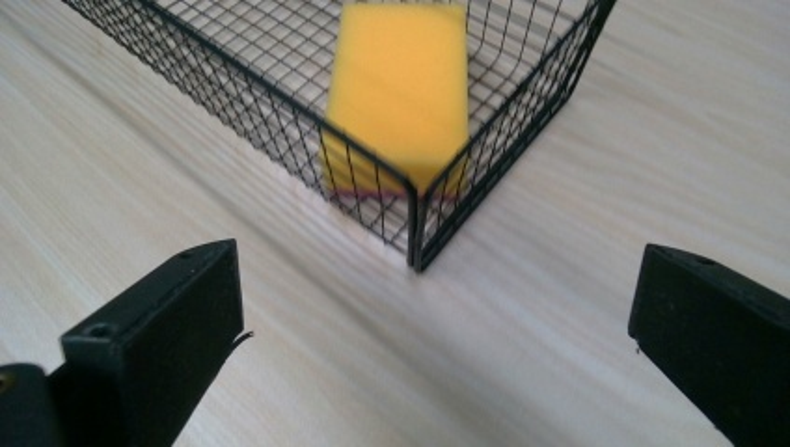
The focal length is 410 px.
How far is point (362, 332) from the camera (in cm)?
17.9
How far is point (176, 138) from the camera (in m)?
0.228
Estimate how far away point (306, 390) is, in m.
0.169
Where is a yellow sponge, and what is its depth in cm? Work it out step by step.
Pixel: (401, 88)
Edge pixels: (328, 98), (466, 98)
Size in the image = 466 − 328 = 138 px
True size ≈ 6.8 cm
Depth = focal length × true size / size in the image = 410 × 6.8 / 138 = 20.2 cm
